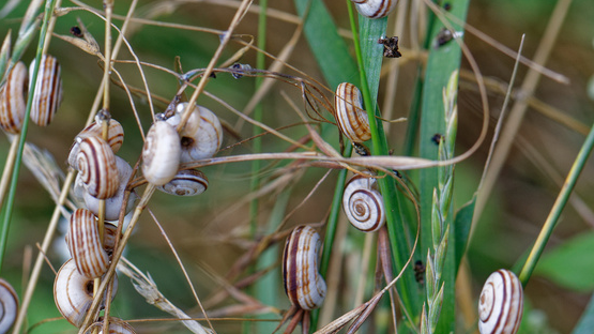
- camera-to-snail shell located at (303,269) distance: 217 millimeters
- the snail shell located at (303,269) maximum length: 15 millimeters
